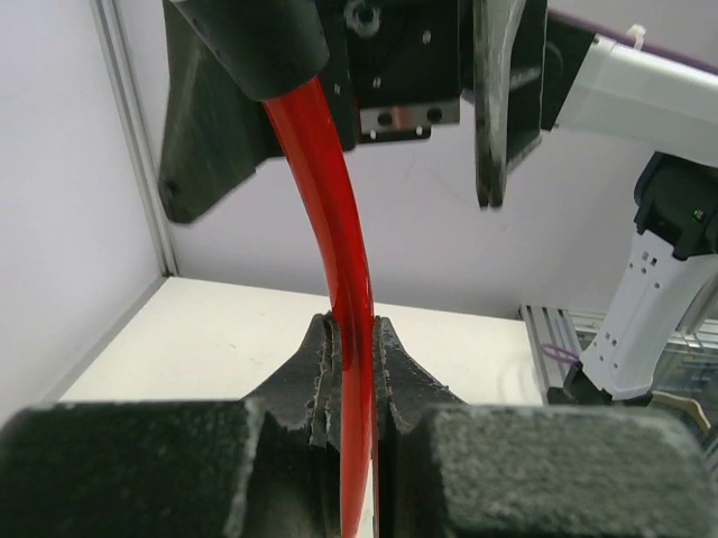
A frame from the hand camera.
- Distance (pixel [646, 121], pixel [672, 90]) (cm): 2
- pixel [586, 362] camera depth (cm): 52
- camera-to-pixel [193, 211] distance (cm): 13
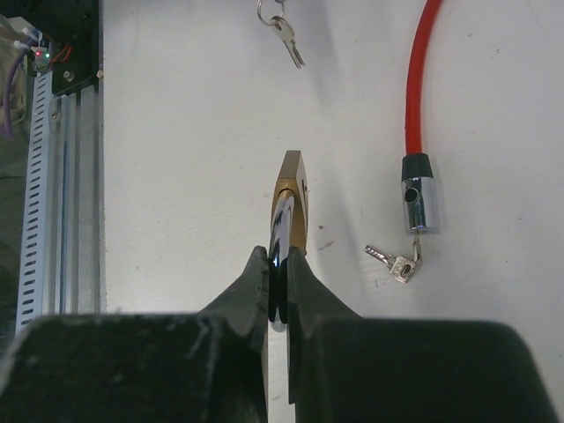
- Distance (pixel [517, 115], pixel [322, 102]) (cm): 16
- pixel [517, 115] camera depth (cm): 26
- camera-to-pixel [322, 102] distance (cm): 32
